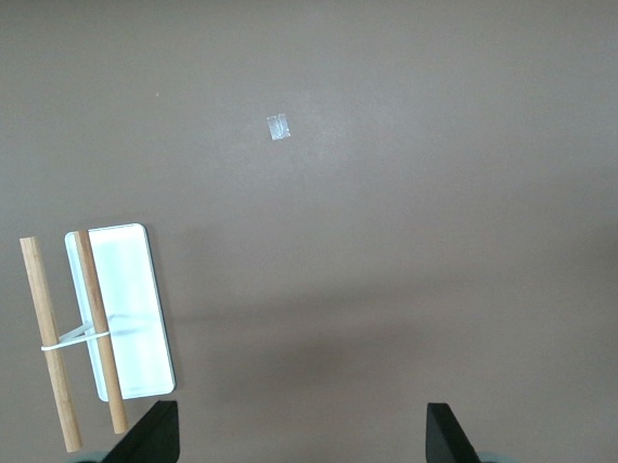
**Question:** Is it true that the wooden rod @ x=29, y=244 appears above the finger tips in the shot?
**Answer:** yes

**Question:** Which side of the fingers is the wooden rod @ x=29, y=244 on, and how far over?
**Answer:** 30.3 cm to the left

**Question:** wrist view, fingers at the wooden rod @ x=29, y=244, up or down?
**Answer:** up

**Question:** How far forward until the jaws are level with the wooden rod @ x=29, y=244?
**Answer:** ~27.3 cm

